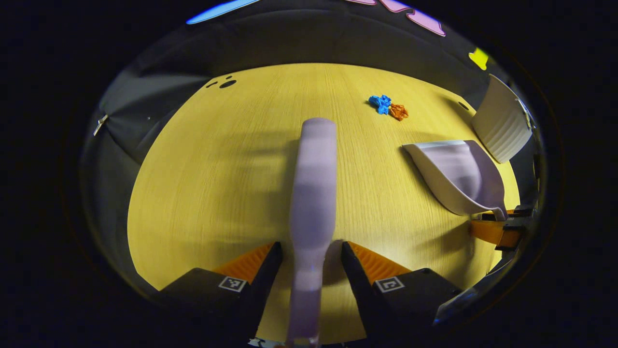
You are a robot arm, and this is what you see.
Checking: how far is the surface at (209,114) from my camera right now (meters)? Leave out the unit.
0.242
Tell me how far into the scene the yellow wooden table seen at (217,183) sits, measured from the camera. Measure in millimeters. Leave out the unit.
171
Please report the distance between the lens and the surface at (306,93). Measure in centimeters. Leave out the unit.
25.6
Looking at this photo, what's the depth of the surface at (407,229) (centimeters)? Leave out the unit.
13.8
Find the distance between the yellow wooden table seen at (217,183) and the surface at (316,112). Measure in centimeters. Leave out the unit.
18.7
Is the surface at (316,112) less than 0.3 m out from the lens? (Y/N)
Y.
